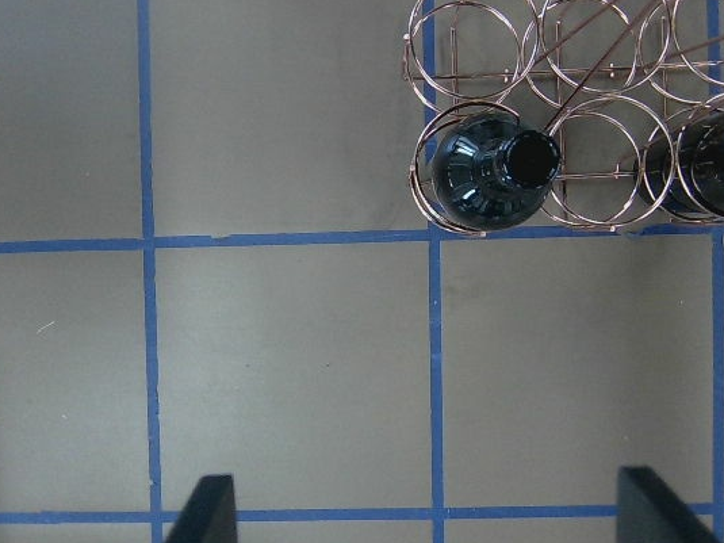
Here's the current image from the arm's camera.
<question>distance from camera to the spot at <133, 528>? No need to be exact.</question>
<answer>558 mm</answer>
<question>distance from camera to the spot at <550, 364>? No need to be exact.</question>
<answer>529 mm</answer>
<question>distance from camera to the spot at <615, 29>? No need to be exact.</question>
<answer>509 mm</answer>
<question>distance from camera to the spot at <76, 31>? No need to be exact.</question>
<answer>533 mm</answer>
